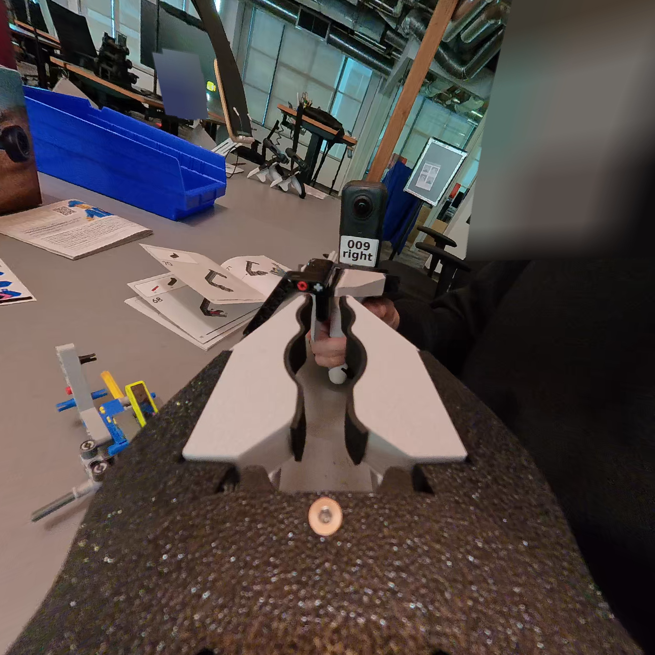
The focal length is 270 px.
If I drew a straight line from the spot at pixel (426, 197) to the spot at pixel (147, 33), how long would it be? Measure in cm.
My estimate is 598.4 cm.
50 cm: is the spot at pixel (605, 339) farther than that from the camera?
No.
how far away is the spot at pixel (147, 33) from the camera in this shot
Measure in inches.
Depth: 176.3 in.
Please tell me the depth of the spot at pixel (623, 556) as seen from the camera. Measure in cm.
Its depth is about 15.8 cm.
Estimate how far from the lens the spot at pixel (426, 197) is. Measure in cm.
Its depth is about 176.2 cm.
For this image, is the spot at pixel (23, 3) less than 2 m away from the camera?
No.
